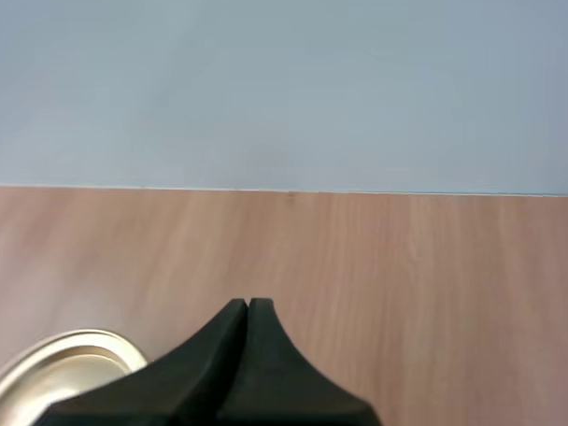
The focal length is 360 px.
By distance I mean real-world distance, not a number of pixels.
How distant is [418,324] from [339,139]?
17.9 cm

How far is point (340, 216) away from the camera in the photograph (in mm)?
390

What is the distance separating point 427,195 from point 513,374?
18.0 cm

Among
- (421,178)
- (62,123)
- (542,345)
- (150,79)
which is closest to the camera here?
(542,345)

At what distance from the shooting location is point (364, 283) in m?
0.34

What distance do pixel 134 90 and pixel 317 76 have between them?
0.17 meters

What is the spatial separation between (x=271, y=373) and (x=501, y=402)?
274mm

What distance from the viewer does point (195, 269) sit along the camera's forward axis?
15.58 inches

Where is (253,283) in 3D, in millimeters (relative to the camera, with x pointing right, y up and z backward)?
(-31, -72, -369)

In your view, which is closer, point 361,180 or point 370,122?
point 370,122

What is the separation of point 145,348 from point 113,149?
23.0cm

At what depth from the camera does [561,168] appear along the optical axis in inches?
12.29

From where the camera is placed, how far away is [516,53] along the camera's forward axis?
0.782 ft

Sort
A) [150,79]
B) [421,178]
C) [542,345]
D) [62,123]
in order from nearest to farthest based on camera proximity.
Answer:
[542,345]
[150,79]
[421,178]
[62,123]

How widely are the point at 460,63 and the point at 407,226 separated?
163mm

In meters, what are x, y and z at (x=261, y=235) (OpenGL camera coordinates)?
(-0.025, -0.025, -0.401)

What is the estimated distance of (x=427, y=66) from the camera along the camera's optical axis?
0.852 ft

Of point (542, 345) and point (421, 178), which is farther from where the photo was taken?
point (421, 178)

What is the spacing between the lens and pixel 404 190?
15.03 inches

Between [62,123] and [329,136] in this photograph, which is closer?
[329,136]

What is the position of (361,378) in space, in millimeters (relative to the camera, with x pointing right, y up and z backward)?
(63, -136, -293)

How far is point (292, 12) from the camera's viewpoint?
247mm

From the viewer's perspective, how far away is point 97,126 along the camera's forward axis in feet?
1.31
